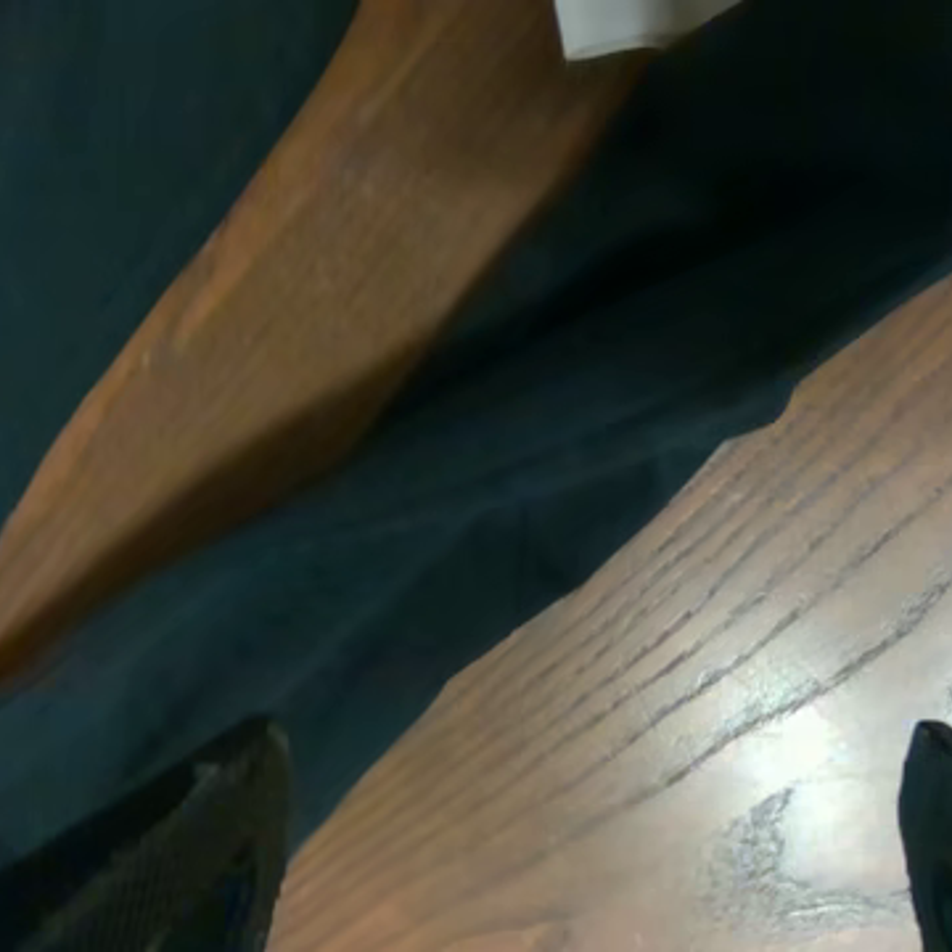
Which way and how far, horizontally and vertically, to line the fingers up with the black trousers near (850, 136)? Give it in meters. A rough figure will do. right by 0.05 m; up by 0.06 m
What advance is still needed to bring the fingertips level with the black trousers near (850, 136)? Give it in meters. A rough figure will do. 0.10 m
